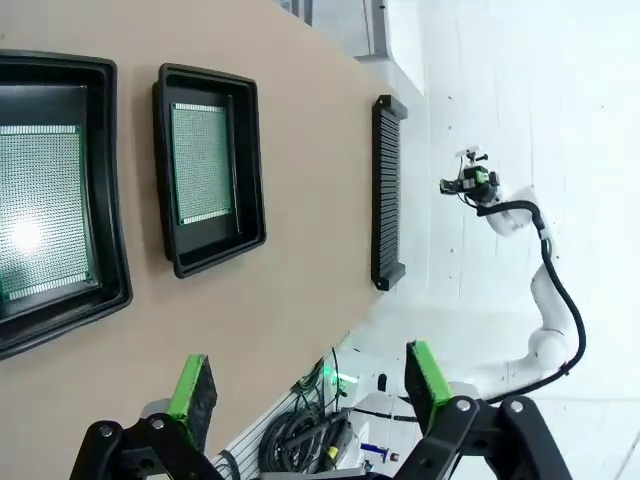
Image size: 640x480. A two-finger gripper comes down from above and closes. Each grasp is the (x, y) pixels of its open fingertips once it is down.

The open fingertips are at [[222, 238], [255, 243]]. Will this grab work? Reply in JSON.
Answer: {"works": false, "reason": "slips"}

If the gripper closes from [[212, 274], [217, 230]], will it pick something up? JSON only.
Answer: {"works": true}

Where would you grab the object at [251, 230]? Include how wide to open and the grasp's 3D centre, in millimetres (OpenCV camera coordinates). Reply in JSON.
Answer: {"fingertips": [[135, 143], [172, 147]], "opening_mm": 43, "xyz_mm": [-143, -86, 286]}

